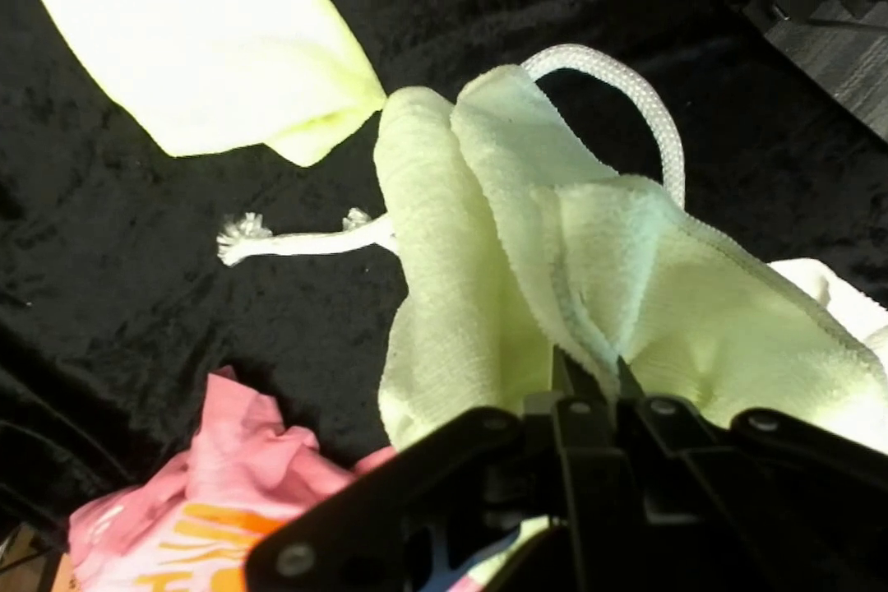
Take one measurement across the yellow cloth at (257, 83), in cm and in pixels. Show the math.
Physical size ≈ 15.0 cm
Opposite edges: (97, 83), (378, 83)
Apparent size = 378 − 97 = 281 px
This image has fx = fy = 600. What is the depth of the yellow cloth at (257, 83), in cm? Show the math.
Distance = focal length × physical size ÷ apparent size = 600 × 15.0 ÷ 281 = 32.0 cm
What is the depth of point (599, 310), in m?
0.161
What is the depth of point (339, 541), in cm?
8.8
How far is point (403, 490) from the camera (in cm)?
9.9
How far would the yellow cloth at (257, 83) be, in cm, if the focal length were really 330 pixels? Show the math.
Distance = focal length × physical size ÷ apparent size = 330 × 15.0 ÷ 281 = 17.6 cm
